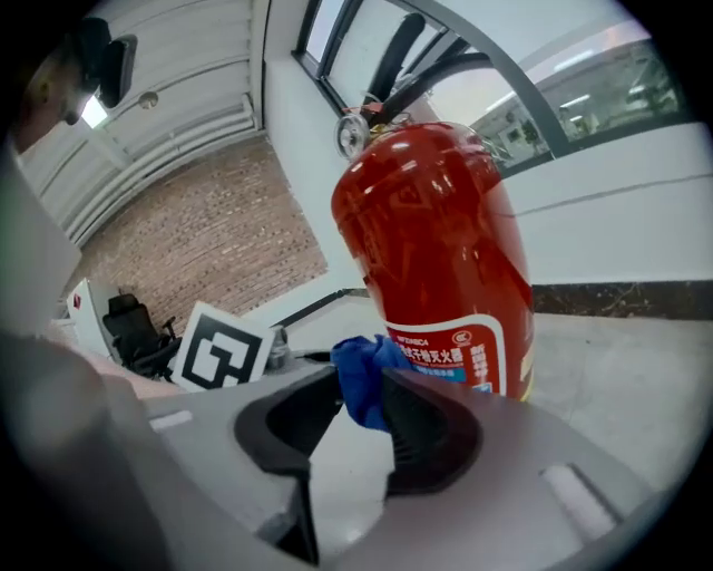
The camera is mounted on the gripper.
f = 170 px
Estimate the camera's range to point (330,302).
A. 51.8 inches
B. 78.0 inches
B
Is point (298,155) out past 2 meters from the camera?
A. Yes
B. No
B
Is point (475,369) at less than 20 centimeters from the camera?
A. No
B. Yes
B
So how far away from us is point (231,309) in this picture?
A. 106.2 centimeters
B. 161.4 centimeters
B
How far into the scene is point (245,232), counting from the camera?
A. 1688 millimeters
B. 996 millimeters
A
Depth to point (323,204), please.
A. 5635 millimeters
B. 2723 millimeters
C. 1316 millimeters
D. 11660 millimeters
C
